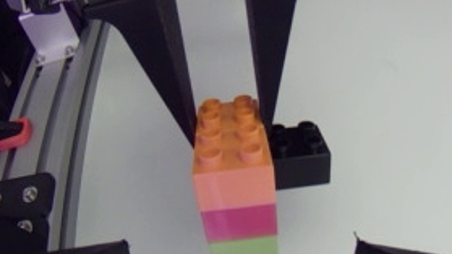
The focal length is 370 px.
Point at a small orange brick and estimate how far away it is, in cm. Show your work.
Position in the image: (234, 173)
Endpoints: (195, 156), (268, 148)
Apparent size = sqrt((268 - 195)^2 + (156 - 148)^2) = 73 px
Real size ≈ 2.9 cm
Distance from the camera = focal length * real size / apparent size = 370 * 2.9 / 73 = 14.7 cm
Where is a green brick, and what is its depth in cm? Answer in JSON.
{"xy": [240, 253], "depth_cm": 16.0}
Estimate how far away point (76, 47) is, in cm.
36.3
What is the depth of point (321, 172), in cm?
18.4
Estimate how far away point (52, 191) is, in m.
0.258
